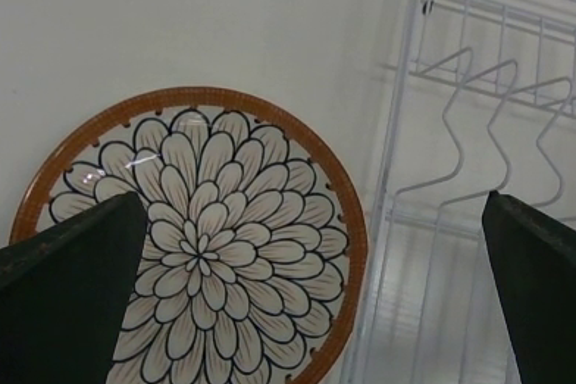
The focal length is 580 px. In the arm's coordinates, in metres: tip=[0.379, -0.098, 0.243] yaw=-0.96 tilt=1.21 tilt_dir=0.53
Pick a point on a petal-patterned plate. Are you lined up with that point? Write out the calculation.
Petal-patterned plate: at (247, 290)
Going straight down, the gripper lands at: (246, 283)
Gap right in the image ~ 0.000 m
Gap up in the image ~ -0.005 m
Image right, in the arm's axes = (cos(yaw), sin(yaw)) = (cos(-0.96), sin(-0.96)) = (0.574, -0.819)
Image up, in the arm's axes = (-sin(yaw), cos(yaw)) = (0.819, 0.574)
Move = gap right * image right + gap up * image up = 0.000 * (0.574, -0.819) + (-0.005) * (0.819, 0.574) = (-0.004, -0.003) m
Goal = tip + move = (0.379, -0.098) + (-0.004, -0.003) = (0.375, -0.101) m
Length of the move = sqrt((-0.004)**2 + (-0.003)**2) = 0.005 m
Lined up (within 0.02 m)? 0.005 < 0.02, so yes
